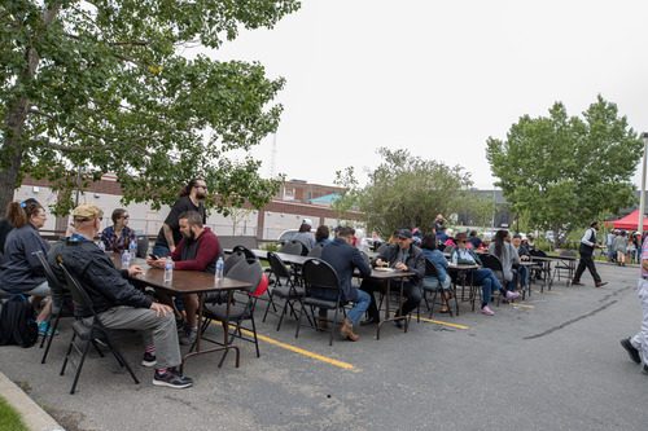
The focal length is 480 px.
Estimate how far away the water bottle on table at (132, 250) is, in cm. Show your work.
Endpoints: (134, 239), (132, 261)
Actual span ≈ 30.4 cm
Span in pixels = √((134 − 132)² + (261 − 239)²) = 22 px
Distance from the camera = focal length × actual span ÷ span in pixels = 480 × 30.4 ÷ 22 = 663.3 cm
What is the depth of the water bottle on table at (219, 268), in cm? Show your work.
Endpoints: (220, 256), (218, 282)
Actual span ≈ 26.3 cm
Span in pixels = √((220 − 218)² + (282 − 256)²) = 26 px
Distance from the camera = focal length × actual span ÷ span in pixels = 480 × 26.3 ÷ 26 = 485.5 cm
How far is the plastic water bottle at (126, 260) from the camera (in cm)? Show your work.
Endpoints: (126, 249), (126, 268)
Actual span ≈ 21.1 cm
Span in pixels = 268 − 249 = 19 px
Distance from the camera = focal length × actual span ÷ span in pixels = 480 × 21.1 ÷ 19 = 533.1 cm
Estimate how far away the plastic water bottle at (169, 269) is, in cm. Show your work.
Endpoints: (170, 256), (167, 282)
Actual span ≈ 24.8 cm
Span in pixels = √((170 − 167)² + (282 − 256)²) = 26 px
Distance from the camera = focal length × actual span ÷ span in pixels = 480 × 24.8 ÷ 26 = 457.8 cm
